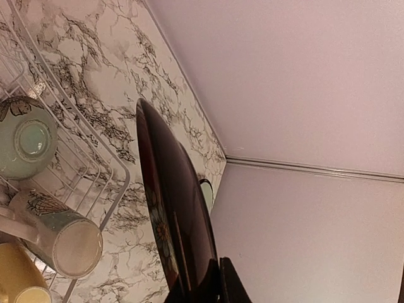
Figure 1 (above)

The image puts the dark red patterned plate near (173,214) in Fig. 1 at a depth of 71 millimeters.
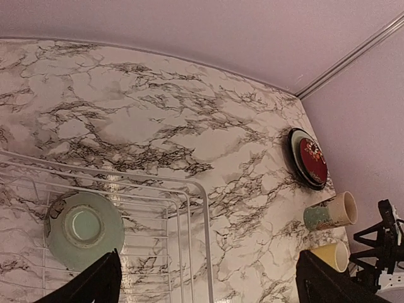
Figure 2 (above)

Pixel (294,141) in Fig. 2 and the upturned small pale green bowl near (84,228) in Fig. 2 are 598 millimeters apart.
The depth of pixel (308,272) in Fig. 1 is 709 millimeters.
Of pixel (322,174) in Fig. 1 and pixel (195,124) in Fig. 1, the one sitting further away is pixel (322,174) in Fig. 1.
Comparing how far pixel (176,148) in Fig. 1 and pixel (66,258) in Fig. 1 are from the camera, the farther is pixel (66,258) in Fig. 1.
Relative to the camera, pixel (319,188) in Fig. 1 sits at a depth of 876 millimeters.
